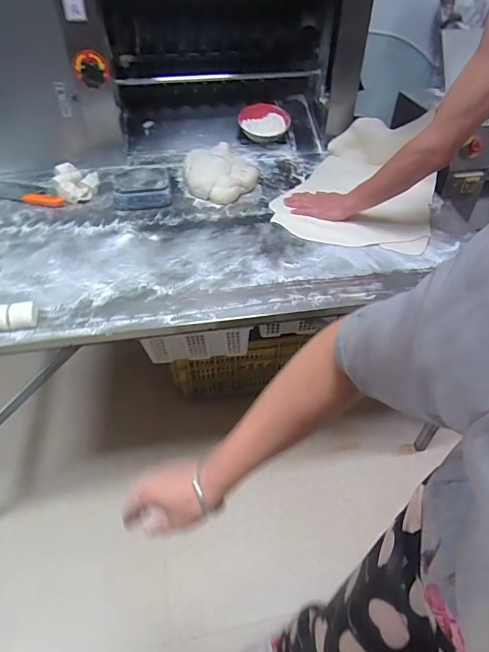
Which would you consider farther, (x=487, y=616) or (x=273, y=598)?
(x=273, y=598)

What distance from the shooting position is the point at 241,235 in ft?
3.493

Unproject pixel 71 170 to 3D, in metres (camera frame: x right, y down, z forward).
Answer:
(-0.510, -0.461, 1.248)

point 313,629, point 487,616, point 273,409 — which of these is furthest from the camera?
point 313,629

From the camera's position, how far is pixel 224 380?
149.3cm

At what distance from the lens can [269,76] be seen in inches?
52.46

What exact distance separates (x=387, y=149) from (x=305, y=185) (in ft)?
0.871

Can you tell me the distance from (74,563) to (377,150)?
149.1 centimetres

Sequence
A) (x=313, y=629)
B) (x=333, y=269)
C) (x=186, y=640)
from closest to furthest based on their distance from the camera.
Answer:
1. (x=313, y=629)
2. (x=333, y=269)
3. (x=186, y=640)

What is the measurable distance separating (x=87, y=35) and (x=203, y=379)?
1.105m

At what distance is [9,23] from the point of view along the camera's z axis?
1.118 m

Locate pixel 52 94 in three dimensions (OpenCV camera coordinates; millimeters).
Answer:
(-560, -674, 1231)

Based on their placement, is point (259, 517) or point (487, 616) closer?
point (487, 616)

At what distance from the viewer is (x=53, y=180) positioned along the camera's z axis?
4.086 ft

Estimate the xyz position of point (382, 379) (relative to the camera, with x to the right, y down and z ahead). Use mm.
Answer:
(112, 44, 342)

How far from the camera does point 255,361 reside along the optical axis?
4.838 ft

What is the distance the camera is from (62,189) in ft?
3.912

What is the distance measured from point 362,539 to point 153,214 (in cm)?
112.1

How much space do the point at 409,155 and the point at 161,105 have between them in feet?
3.087

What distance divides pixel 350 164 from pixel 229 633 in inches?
54.10

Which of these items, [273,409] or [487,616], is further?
[273,409]

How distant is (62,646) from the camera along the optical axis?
3.495 ft

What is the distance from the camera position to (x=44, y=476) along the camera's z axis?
1.418 metres
